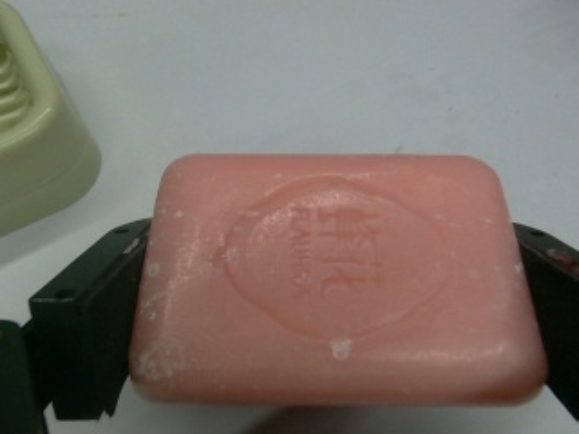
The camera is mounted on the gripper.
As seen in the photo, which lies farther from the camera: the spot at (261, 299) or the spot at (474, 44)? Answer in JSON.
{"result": "spot at (474, 44)"}
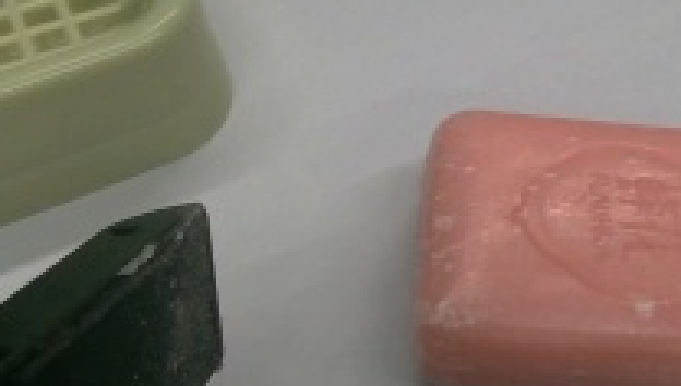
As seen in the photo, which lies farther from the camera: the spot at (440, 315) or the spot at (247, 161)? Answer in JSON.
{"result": "spot at (247, 161)"}
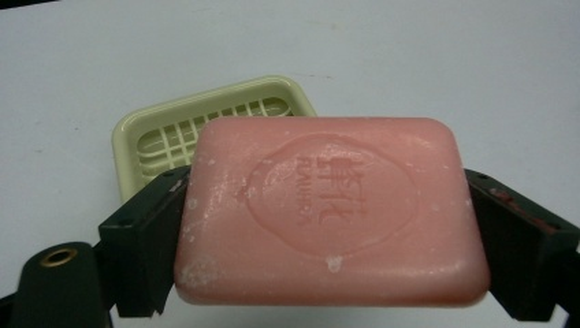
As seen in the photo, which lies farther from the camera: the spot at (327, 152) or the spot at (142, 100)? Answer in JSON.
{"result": "spot at (142, 100)"}
